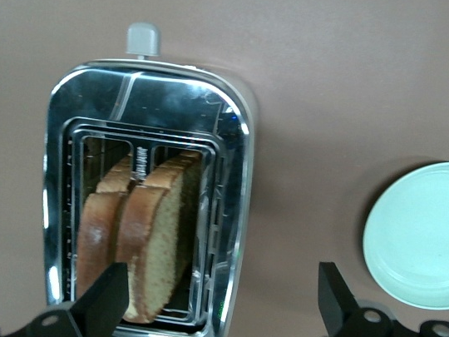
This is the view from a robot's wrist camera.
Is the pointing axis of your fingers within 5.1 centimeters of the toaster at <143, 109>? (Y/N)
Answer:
N
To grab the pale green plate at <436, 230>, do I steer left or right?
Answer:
right
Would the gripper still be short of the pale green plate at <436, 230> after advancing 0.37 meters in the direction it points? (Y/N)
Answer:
N
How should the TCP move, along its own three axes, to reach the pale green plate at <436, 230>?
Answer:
right: 26 centimeters, down: 7 centimeters, forward: 24 centimeters
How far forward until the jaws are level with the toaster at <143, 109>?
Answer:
around 6 centimeters
